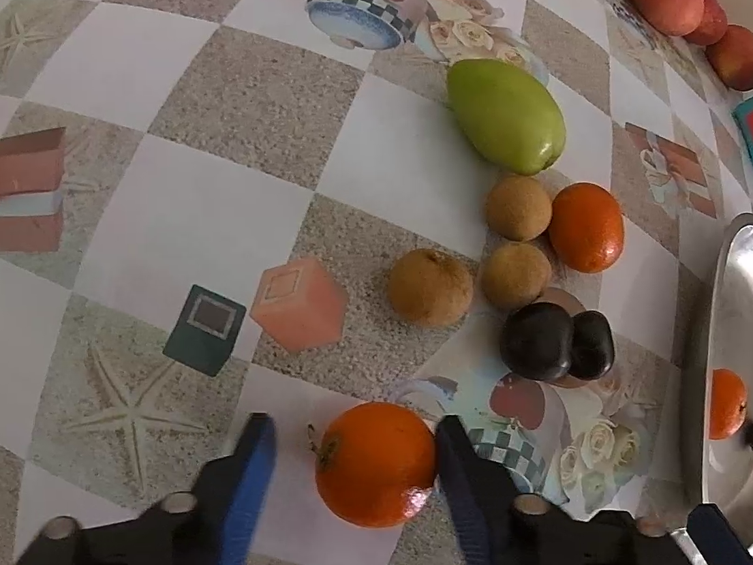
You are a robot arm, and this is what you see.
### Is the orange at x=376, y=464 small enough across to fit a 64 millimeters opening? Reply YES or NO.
YES.

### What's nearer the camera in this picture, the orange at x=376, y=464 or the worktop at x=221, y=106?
orange

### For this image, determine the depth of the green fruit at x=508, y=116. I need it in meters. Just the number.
0.129

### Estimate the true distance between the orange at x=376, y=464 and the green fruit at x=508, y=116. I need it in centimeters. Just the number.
12.2

